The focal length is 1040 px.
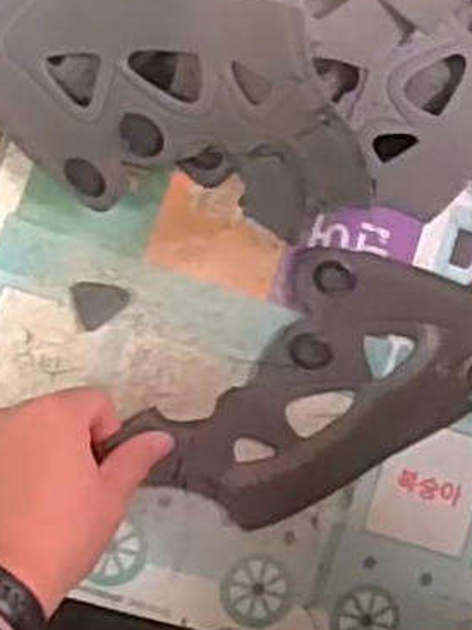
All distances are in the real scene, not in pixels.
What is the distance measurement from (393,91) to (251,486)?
0.227 metres

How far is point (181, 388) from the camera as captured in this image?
0.577 metres

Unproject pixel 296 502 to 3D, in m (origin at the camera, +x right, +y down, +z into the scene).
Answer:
(0.033, 0.102, 0.588)

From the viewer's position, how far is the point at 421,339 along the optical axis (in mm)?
592

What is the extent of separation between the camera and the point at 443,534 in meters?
0.603

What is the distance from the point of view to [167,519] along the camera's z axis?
0.593m

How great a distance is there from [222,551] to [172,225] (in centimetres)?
18.2

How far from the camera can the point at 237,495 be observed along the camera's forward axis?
581mm

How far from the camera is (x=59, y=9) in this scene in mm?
509

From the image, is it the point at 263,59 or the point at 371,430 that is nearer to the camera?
the point at 263,59

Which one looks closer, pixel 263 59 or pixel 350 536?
pixel 263 59

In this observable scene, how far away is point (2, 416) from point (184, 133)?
160mm

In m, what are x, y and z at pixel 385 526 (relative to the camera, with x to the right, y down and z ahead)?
(0.084, 0.118, 0.598)

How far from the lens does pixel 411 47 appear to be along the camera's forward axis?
531 mm

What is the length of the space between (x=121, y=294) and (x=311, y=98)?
0.530 ft

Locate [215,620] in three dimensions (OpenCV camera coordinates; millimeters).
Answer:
(-11, 166, 590)

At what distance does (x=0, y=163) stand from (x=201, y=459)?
0.193m

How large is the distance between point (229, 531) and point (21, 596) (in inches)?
6.77

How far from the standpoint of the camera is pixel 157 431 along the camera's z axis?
56.5cm

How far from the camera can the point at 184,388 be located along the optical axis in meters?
0.577
